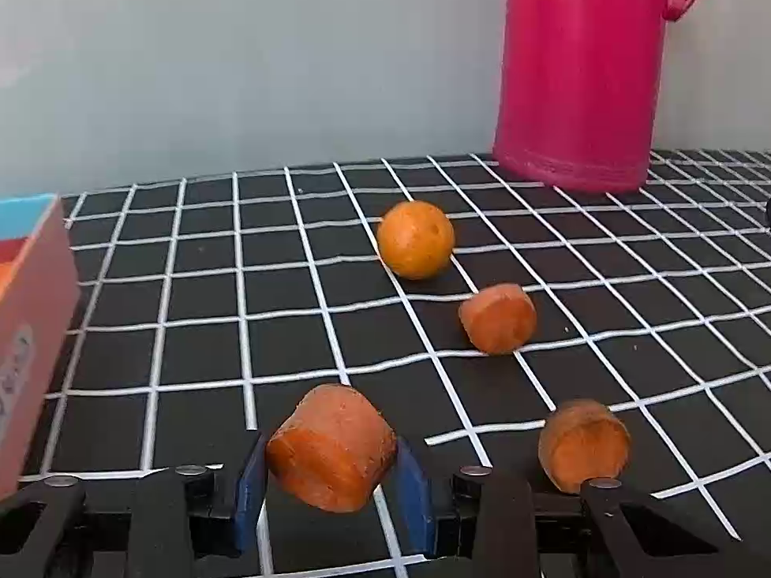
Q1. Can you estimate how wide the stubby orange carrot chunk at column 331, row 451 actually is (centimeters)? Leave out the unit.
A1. 2.6

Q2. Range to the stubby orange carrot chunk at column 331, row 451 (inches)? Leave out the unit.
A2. 5.2

